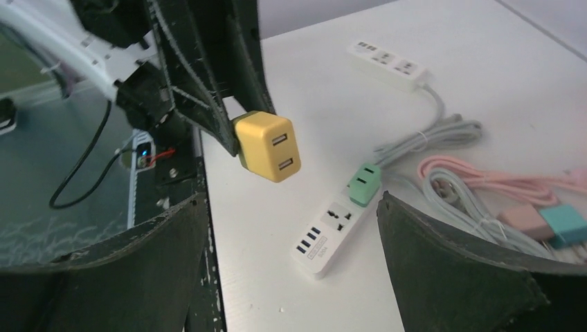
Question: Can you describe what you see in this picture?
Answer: Black gripper fingers hold a yellow block with slots above a white table with white power strips, coloured plugs and bundled cords.

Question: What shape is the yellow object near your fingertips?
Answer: Roughly a cube

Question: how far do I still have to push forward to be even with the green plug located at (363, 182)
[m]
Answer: 0.136 meters.

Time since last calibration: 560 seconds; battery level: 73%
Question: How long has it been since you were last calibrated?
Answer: It has been 560 seconds since the last calibration.

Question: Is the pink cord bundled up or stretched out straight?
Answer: Bundled up

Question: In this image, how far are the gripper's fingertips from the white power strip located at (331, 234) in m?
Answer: 0.248 meters.

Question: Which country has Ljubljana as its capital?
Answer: Slovenia

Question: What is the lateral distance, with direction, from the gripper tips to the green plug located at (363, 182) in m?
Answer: 0.086 meters to the right.

